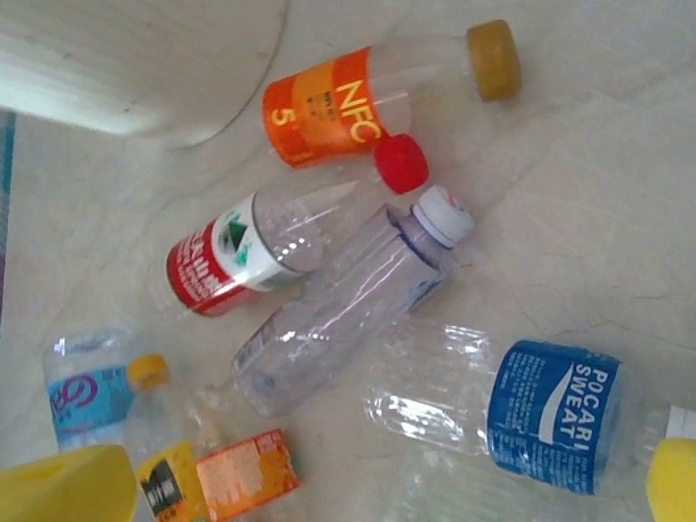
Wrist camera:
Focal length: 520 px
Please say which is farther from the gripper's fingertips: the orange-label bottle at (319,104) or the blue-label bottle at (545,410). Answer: The orange-label bottle
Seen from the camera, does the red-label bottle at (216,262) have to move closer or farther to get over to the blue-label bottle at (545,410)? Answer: Closer
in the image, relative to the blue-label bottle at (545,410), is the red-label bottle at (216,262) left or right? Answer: Left
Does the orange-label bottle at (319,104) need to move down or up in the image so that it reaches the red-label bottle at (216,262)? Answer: Down
